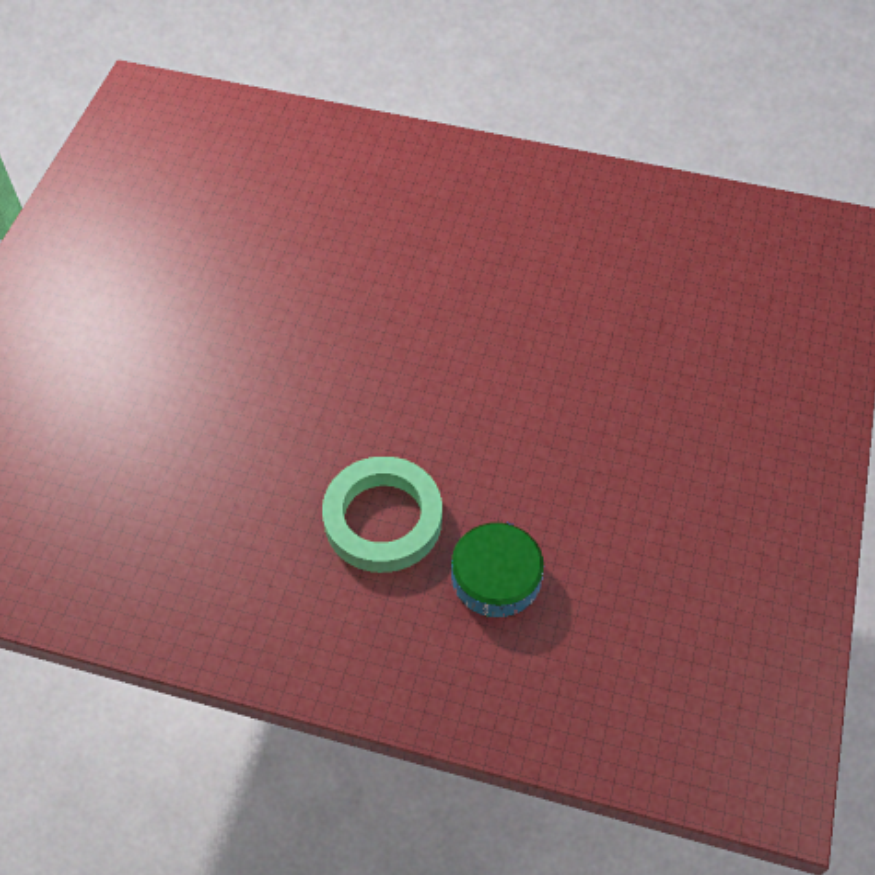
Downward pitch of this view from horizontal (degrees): 57
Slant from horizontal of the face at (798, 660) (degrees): 0
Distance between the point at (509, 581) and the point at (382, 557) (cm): 12
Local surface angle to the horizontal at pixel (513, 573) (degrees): 0
